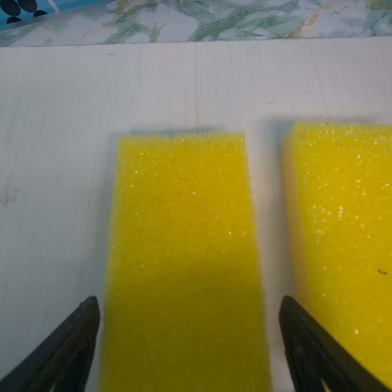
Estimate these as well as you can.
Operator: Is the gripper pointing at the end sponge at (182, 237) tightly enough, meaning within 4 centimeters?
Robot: Yes
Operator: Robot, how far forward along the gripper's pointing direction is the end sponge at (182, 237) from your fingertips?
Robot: Approximately 1.4 centimeters
